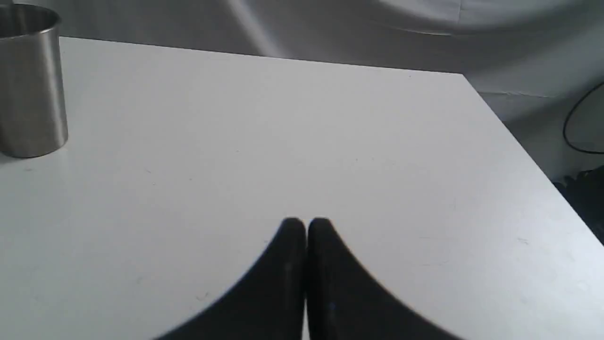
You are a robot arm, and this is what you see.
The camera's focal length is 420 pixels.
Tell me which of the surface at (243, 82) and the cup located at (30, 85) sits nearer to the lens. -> The cup located at (30, 85).
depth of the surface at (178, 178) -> 15.6 inches.
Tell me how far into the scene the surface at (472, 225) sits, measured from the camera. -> 16.0 inches.
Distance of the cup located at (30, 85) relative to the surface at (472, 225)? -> 16.4 inches.
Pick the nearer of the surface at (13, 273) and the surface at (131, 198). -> The surface at (13, 273).
